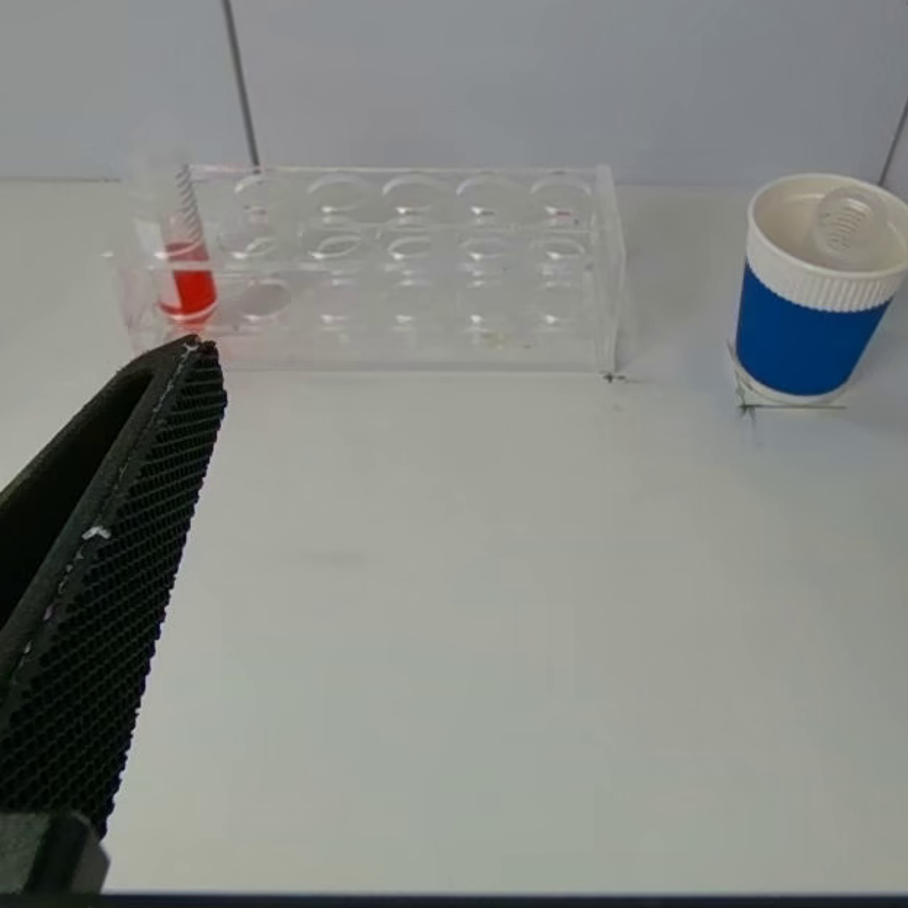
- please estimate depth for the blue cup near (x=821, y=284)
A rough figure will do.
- ~40 cm.
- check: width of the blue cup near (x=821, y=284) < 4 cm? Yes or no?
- No.
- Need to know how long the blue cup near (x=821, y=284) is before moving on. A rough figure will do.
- ~11 cm.
